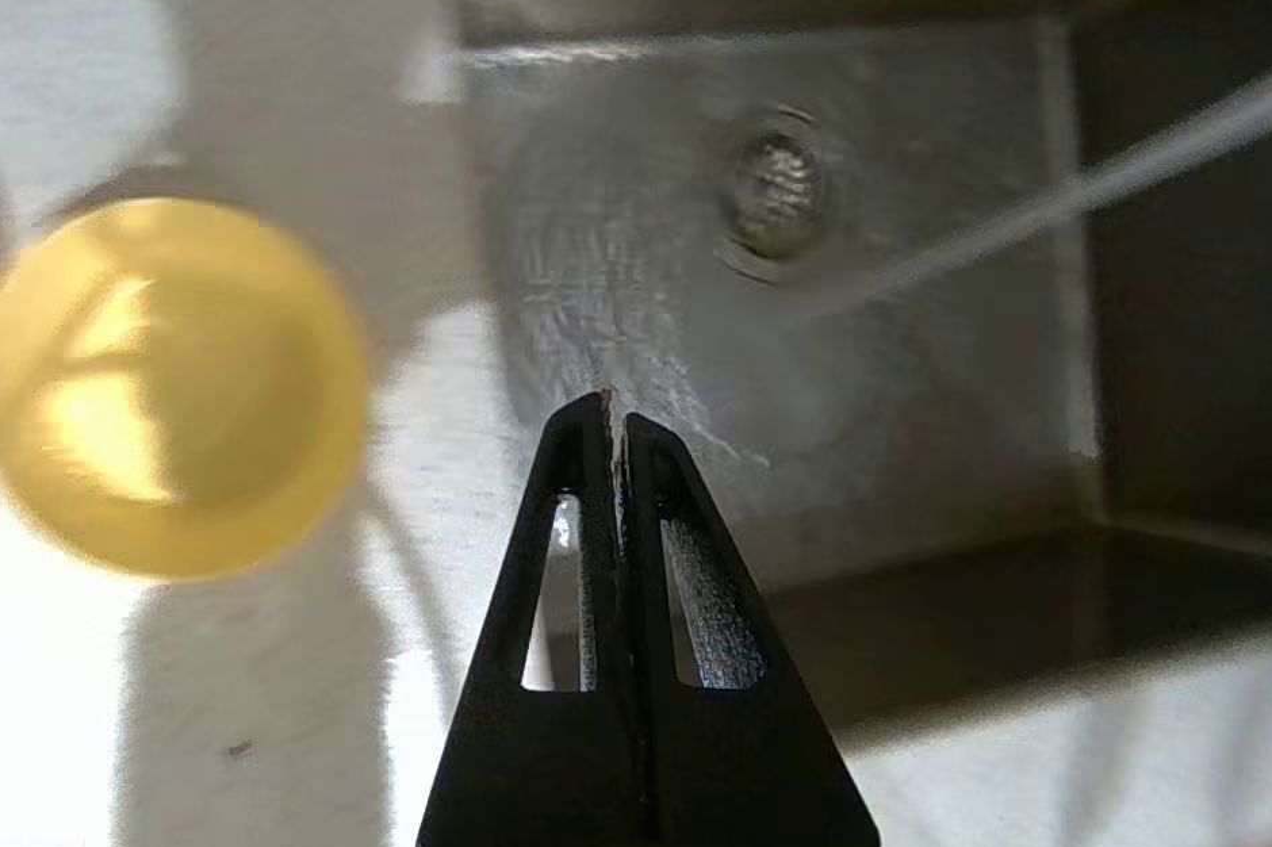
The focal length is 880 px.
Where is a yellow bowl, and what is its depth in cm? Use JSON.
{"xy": [167, 351], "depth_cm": 31.8}
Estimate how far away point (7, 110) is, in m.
0.306
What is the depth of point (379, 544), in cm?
34.2
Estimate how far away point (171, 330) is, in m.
0.317
